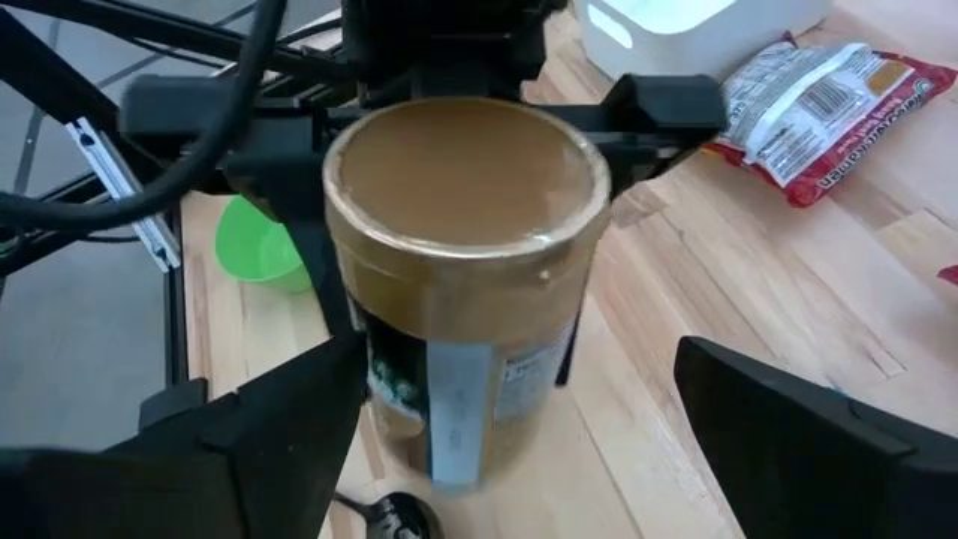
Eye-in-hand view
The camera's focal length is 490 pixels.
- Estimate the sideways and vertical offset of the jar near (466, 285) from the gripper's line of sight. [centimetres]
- 1.3 centimetres to the left / 2.3 centimetres up.
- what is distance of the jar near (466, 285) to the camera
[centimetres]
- 8.7 centimetres.
